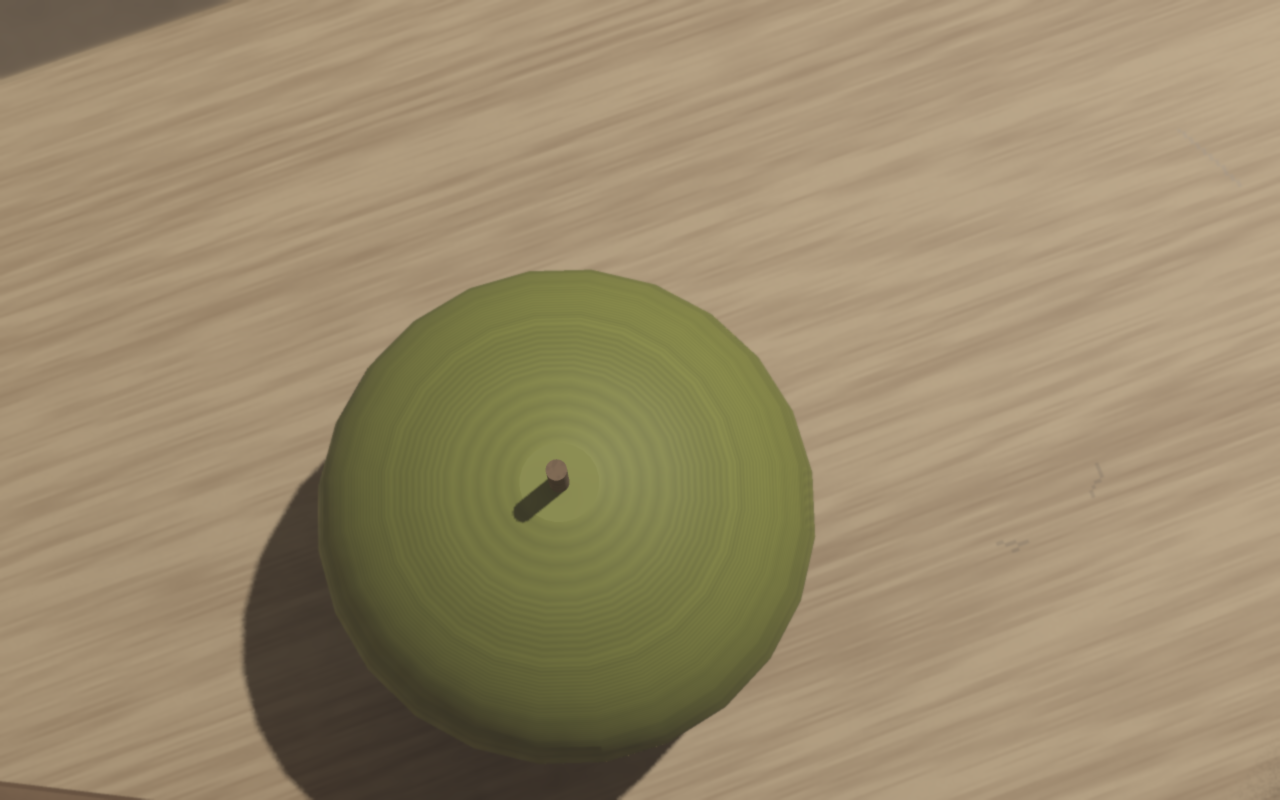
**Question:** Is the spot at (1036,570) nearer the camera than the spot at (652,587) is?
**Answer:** no

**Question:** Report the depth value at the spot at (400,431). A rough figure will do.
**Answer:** 0.24 m

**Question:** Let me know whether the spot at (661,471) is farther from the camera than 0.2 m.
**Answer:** yes

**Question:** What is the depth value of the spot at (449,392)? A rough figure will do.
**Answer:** 0.24 m

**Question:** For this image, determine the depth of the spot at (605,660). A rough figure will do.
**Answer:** 0.24 m

